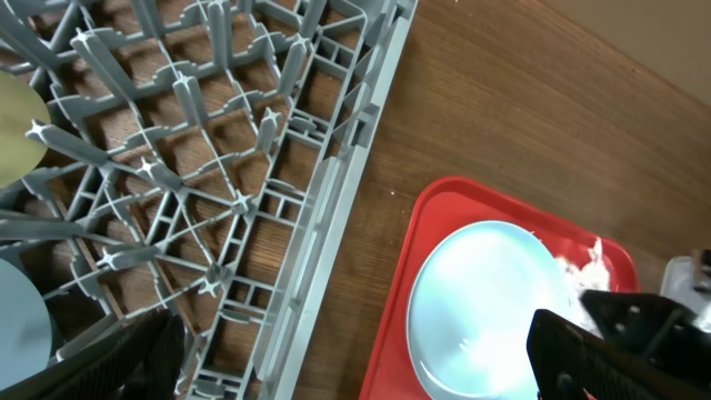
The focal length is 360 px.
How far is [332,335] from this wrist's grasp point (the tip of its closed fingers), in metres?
0.232

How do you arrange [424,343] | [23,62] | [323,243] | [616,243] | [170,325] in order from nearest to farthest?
[170,325] → [323,243] → [23,62] → [424,343] → [616,243]

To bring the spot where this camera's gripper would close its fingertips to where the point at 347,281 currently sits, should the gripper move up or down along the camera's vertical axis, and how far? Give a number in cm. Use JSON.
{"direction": "down", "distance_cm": 3.7}

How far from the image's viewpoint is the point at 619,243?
42.6 centimetres

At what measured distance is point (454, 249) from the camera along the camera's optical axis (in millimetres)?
349

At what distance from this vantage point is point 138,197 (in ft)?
0.858

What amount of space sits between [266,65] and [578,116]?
14.06 inches

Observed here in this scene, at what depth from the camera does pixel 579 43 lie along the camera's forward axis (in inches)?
16.94

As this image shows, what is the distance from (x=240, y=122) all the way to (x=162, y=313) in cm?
23.3

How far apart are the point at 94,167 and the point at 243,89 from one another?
0.406 feet

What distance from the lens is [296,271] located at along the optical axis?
240 mm

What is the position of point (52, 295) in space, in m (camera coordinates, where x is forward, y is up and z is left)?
(0.238, -0.063, 0.203)

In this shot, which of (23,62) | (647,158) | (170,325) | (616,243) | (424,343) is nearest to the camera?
(170,325)

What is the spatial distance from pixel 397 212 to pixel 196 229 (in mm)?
174

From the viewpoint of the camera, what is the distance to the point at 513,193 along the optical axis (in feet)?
1.255

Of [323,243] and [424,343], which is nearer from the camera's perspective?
[323,243]

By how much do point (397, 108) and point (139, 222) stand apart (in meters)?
0.241

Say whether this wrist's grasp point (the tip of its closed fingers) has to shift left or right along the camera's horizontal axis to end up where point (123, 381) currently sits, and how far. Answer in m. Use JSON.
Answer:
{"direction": "left", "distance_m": 0.047}

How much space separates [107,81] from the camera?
0.796 feet

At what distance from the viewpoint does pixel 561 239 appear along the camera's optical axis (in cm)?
39.4

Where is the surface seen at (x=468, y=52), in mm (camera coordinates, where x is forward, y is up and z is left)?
(379, 157, -118)

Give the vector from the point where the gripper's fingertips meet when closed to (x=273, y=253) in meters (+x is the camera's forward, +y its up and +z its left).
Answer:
(0.199, -0.009, 0.066)

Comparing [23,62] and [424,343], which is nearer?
[23,62]

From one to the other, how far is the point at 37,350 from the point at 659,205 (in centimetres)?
62.9

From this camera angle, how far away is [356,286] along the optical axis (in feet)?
1.054

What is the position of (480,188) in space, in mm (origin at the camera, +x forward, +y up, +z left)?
(352, 13, -121)

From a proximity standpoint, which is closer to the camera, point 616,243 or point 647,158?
point 616,243
